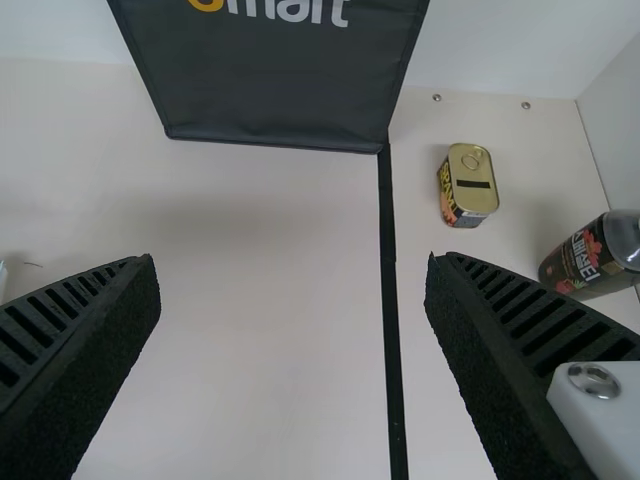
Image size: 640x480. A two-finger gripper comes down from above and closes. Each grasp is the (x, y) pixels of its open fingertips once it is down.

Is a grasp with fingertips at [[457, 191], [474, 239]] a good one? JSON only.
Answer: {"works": false, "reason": "finger_hits_object"}

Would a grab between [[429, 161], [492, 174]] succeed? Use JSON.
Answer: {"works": true}

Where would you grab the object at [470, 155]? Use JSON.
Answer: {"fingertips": [[438, 209], [492, 219]]}

